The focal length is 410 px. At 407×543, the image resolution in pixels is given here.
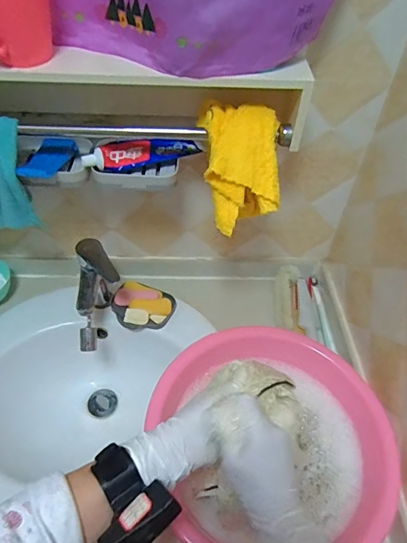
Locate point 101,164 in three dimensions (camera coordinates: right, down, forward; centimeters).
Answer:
(-14.6, -15.4, 59.1)

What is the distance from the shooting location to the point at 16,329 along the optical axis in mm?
784

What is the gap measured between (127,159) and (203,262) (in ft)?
1.054

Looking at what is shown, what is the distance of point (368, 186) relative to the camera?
68.4cm

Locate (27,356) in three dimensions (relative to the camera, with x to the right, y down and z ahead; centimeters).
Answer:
(-33.0, 16.0, 77.0)

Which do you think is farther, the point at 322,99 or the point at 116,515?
the point at 322,99

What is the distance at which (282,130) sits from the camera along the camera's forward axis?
0.561m

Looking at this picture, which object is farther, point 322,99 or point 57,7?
point 322,99

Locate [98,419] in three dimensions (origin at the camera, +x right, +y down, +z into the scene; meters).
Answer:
(-0.210, 0.295, 0.819)

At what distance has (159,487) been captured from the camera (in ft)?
1.218

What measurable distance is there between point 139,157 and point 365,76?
0.348 metres

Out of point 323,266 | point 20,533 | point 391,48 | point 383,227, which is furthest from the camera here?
point 323,266

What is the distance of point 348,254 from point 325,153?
0.655 feet

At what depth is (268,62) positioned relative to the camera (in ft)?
1.613

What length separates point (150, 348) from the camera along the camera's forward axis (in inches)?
33.27

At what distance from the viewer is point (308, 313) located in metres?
0.818

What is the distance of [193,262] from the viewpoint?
869mm

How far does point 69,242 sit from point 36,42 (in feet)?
1.365

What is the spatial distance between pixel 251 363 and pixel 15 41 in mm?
461

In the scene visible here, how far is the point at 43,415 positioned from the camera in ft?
2.575

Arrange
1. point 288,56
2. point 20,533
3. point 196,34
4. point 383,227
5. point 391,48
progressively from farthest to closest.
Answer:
1. point 383,227
2. point 391,48
3. point 288,56
4. point 196,34
5. point 20,533

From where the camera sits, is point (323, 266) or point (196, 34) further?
point (323, 266)

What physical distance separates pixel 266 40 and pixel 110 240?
48.9cm
